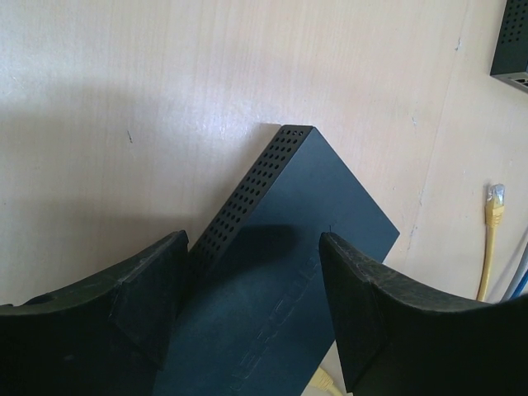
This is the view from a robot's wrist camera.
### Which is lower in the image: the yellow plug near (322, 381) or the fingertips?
In the image, the yellow plug near (322, 381) appears lower than the fingertips.

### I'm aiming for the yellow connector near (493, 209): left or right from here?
Hmm, right.

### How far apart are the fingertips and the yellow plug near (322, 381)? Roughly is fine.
12 cm from the fingertips.

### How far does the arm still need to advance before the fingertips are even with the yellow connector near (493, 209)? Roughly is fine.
11 cm along the approach axis.

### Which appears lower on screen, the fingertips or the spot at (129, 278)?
In the picture, the spot at (129, 278) appears lower than the fingertips.

